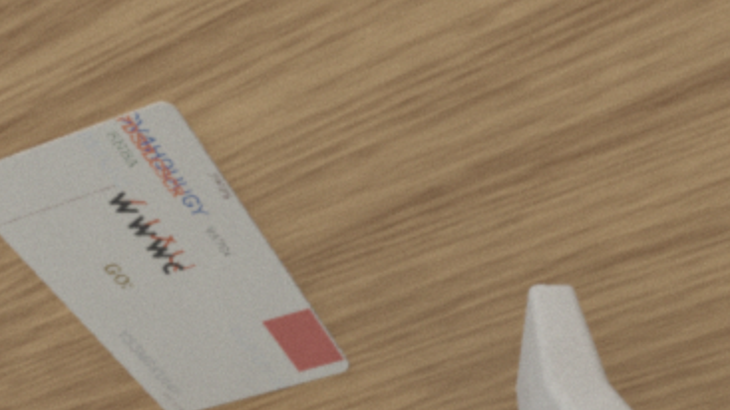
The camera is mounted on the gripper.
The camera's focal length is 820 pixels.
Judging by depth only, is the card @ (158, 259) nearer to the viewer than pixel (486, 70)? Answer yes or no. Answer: no
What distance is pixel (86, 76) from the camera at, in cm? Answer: 16.3 cm
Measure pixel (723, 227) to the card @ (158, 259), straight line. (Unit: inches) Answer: 5.0 in
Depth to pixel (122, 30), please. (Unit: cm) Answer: 15.6 cm
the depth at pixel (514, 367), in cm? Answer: 20.8 cm
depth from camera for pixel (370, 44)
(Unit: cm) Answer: 15.4 cm
